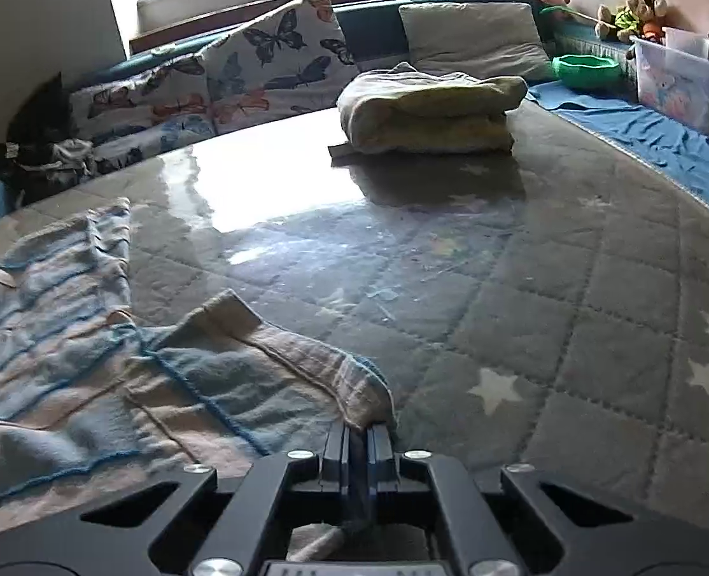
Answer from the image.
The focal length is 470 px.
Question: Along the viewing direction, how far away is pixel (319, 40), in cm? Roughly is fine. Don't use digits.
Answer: one hundred sixty-four centimetres

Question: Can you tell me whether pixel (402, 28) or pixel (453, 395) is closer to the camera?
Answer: pixel (453, 395)

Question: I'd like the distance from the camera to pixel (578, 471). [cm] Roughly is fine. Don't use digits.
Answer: fifteen centimetres

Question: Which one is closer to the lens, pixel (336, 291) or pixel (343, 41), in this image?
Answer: pixel (336, 291)

